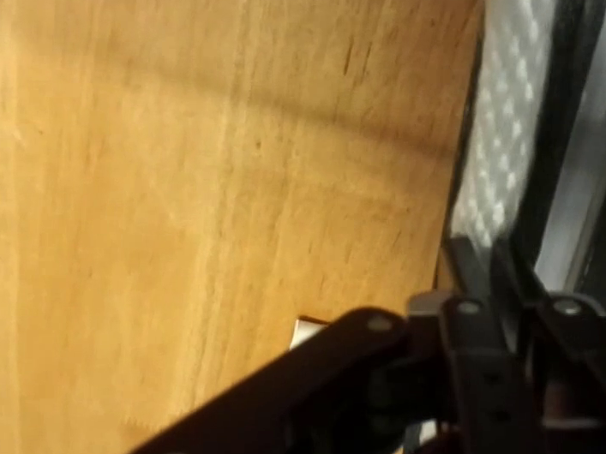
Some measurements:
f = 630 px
- How much distance lies between the spot at (x=21, y=170) and the spot at (x=304, y=101), point to point?
a) 25.5 cm
b) 12.3 cm
- b) 12.3 cm
- 11 cm: is the spot at (x=304, y=101) farther than that from the camera?
a) Yes
b) No
- a) Yes
- depth from camera for the spot at (x=336, y=237)
a) 84.8 cm
b) 25.3 cm
c) 37.8 cm
d) 56.6 cm
- b) 25.3 cm
